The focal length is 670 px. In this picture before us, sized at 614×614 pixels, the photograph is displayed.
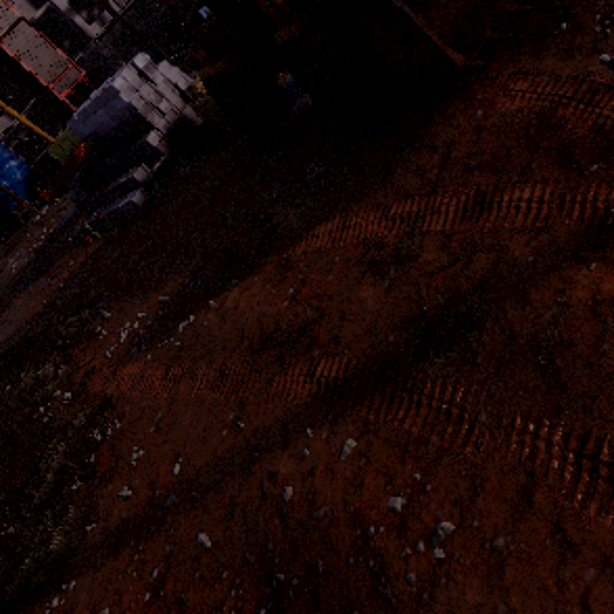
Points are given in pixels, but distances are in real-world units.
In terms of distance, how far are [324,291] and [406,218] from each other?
1.55m

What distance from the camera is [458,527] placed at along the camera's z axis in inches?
221

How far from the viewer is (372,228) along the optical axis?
9.64 meters

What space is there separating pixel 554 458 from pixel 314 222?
6.83 meters

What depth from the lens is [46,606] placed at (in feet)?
31.6

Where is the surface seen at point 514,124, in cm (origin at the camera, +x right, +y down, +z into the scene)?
(278, -245, 860)

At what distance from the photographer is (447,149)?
368 inches

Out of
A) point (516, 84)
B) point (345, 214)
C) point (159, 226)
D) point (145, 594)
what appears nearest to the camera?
point (145, 594)

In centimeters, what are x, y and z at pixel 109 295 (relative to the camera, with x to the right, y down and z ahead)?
(-492, -35, 1714)

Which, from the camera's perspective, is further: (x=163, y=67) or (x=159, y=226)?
(x=163, y=67)

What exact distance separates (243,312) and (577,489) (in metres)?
6.66

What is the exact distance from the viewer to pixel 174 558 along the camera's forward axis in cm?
835

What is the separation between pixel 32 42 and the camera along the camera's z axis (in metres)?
43.2

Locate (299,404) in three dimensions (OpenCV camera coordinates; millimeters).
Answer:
(-66, 1147, 8243)

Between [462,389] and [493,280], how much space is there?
1290 mm

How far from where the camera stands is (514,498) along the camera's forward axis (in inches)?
213

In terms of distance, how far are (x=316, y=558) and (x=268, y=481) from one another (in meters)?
1.30

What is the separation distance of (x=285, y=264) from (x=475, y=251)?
4.23 m

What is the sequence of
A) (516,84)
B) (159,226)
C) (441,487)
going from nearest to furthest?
(441,487) < (516,84) < (159,226)

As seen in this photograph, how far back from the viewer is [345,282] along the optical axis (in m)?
9.24

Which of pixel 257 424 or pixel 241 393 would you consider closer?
pixel 257 424

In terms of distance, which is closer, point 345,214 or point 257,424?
point 257,424

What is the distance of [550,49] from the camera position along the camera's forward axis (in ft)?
30.7
